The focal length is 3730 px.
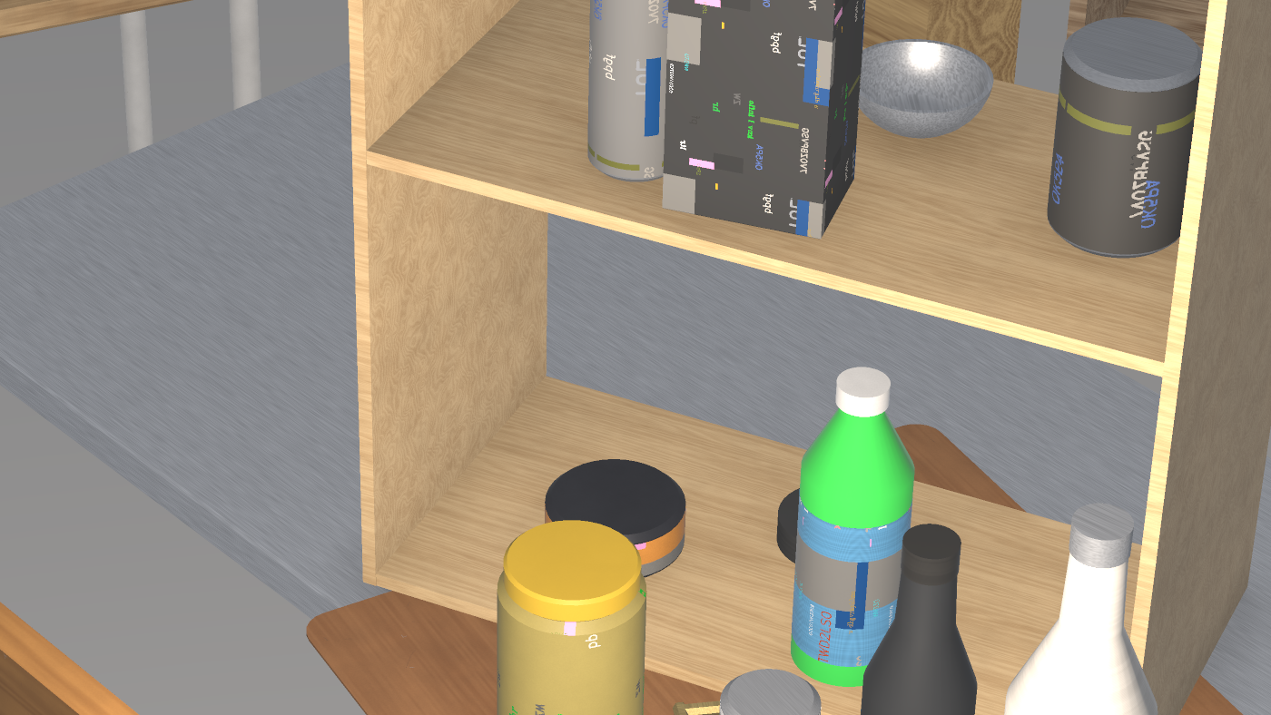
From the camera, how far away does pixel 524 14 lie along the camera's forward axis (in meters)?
2.193

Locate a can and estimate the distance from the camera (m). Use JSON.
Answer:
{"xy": [1123, 136], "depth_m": 1.942}

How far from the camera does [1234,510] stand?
2.147m

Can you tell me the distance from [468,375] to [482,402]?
3.7 cm

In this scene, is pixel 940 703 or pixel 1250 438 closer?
pixel 940 703

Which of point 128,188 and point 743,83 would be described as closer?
point 743,83

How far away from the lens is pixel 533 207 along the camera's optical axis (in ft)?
6.671

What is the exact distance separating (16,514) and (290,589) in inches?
57.12

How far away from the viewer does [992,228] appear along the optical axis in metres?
2.011

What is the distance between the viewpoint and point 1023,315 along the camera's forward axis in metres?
1.942

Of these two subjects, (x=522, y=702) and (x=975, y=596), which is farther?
(x=975, y=596)

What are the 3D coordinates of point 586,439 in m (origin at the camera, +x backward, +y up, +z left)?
(-2.349, -0.052, 0.031)

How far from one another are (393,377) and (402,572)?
12.9cm

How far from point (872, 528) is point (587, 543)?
0.546ft

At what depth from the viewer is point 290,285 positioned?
2.507m

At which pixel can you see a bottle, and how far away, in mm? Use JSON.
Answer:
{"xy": [850, 533], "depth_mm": 2090}

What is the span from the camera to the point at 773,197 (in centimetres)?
199.2

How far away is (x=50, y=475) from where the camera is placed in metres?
3.709

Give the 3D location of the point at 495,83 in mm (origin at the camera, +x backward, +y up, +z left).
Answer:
(-2127, 157, 80)
